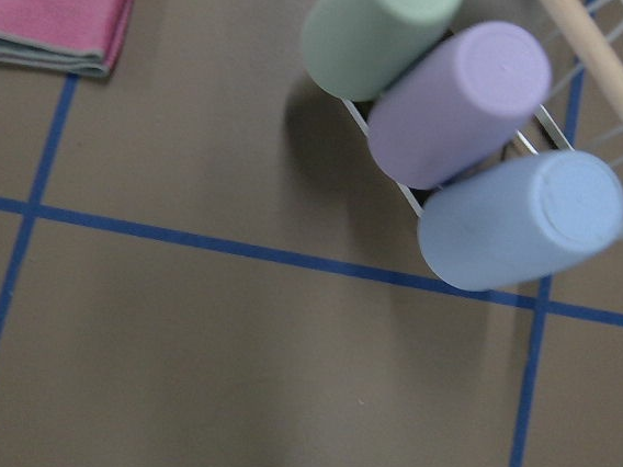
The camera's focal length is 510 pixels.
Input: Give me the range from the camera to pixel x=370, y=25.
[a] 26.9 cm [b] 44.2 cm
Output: [a]
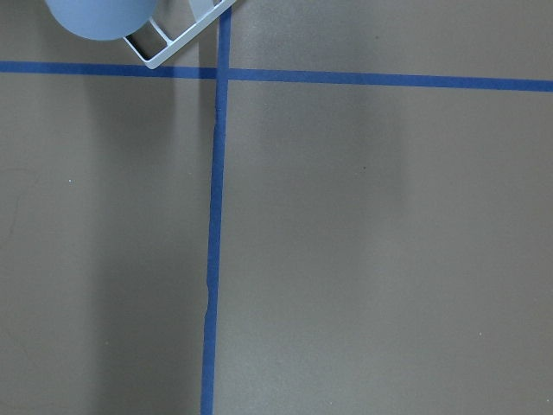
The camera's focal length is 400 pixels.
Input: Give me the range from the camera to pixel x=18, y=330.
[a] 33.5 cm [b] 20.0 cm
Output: [a]
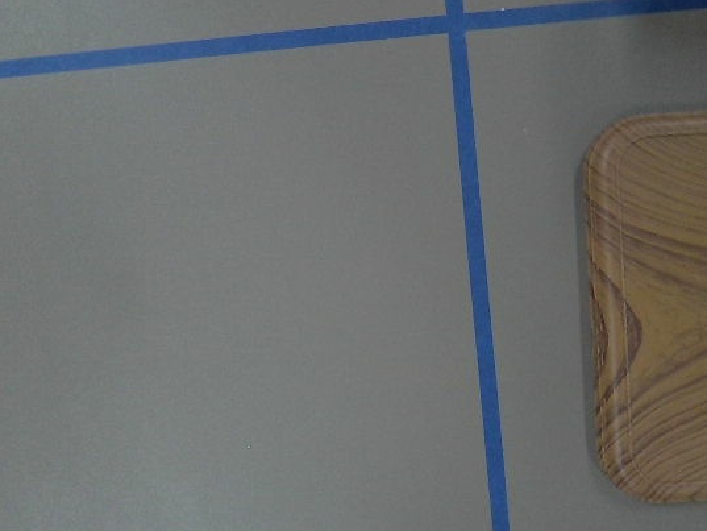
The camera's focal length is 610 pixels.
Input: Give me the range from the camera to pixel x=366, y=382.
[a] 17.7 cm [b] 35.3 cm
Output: [b]
